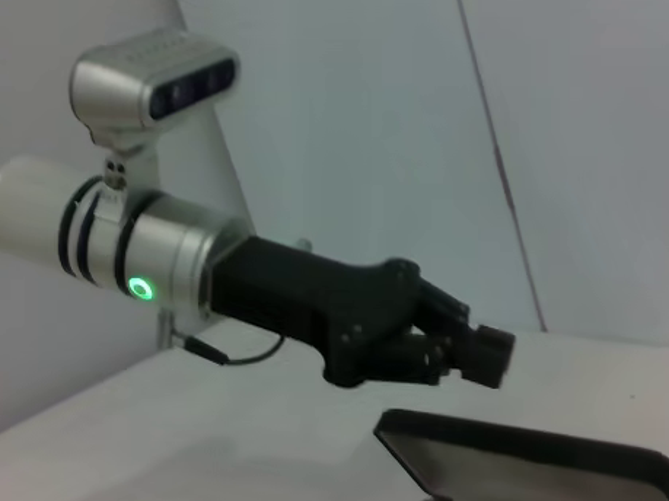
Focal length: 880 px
Question: Does the camera see the spot at column 586, row 128 from a shorter distance than the spot at column 268, row 401? Write 1 for yes and 0 for no.
Answer: 1

Question: What distance separates the spot at column 238, row 459 from the camera (cm)?
Answer: roughly 67.9 cm

Question: For this photo, is the spot at column 258, row 290 or the spot at column 274, row 411 closer to the camera?
Answer: the spot at column 258, row 290

Question: the spot at column 77, row 440 further from lens than the spot at column 636, row 194
Write 1 for yes and 0 for no.
Answer: 1

